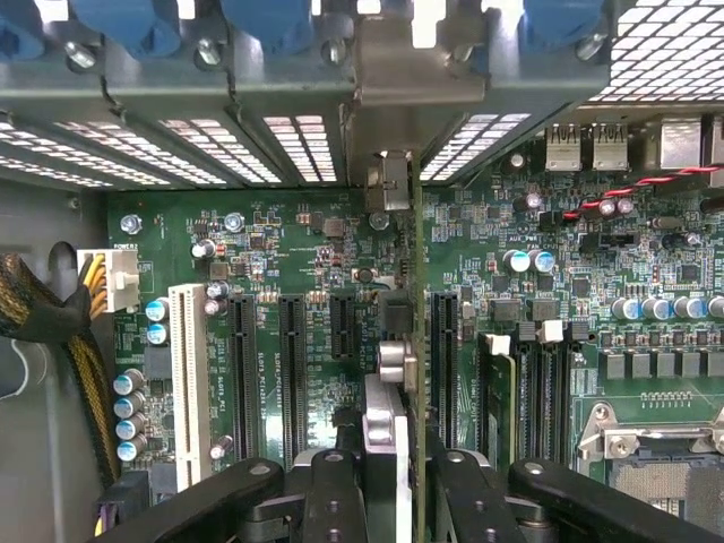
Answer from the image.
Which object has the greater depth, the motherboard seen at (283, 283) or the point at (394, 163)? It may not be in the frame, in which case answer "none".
The motherboard seen at (283, 283).
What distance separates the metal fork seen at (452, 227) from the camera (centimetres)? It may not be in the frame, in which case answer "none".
none
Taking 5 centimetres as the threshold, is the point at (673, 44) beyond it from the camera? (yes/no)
Yes.
